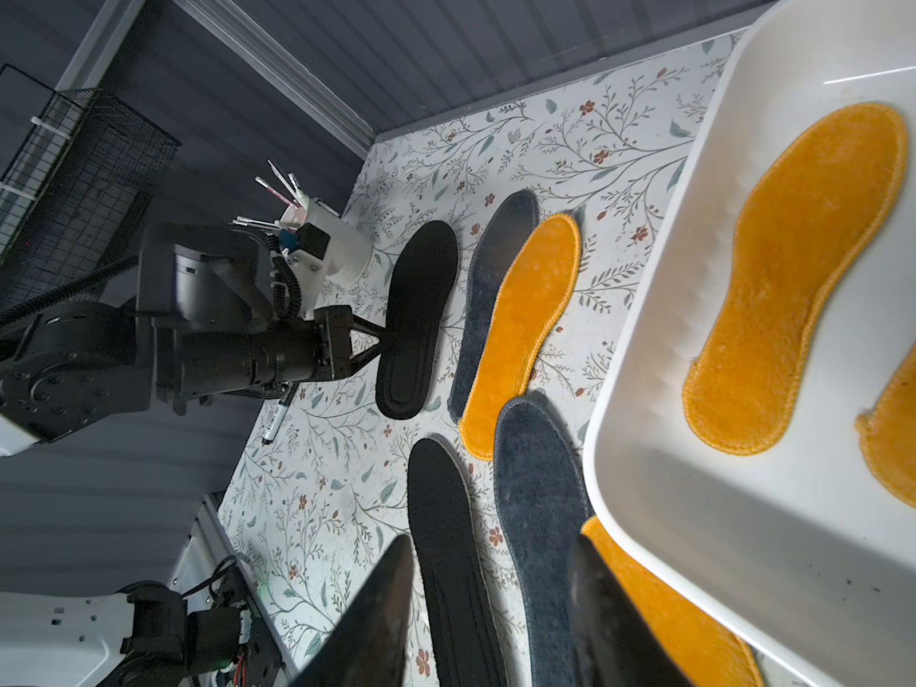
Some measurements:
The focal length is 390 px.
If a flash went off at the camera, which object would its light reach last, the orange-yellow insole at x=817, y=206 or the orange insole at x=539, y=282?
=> The orange insole
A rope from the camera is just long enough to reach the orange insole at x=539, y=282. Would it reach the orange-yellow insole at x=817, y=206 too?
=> Yes
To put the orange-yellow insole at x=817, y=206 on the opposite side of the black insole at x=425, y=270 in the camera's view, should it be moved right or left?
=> Left
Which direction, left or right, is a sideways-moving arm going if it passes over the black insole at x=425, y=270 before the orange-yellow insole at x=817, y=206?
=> Right
